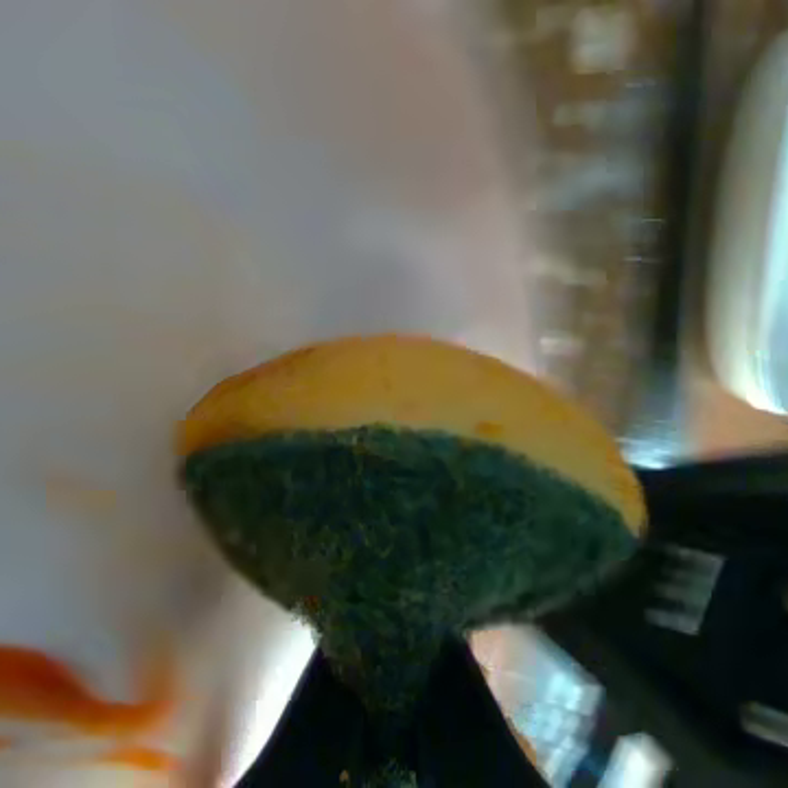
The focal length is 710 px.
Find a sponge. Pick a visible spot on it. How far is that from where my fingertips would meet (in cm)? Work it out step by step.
Where the fingertips would meet: pixel (392, 647), depth ~ 9.5 cm
Sponge: pixel (408, 493), depth ~ 7.2 cm
Forward = object depth - fingertip depth = 7.2 - 9.5 = -2.3 cm
Right of the fingertips ~ 0.2 cm
Down from the fingertips ~ -2.4 cm
Distance = sqrt(forward**2 + right**2 + down**2) = sqrt((-2.3)**2 + 0.2**2 + (-2.4)**2) = 3.3 cm
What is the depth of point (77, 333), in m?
0.082
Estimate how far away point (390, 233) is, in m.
0.124
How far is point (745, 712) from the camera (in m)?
0.114
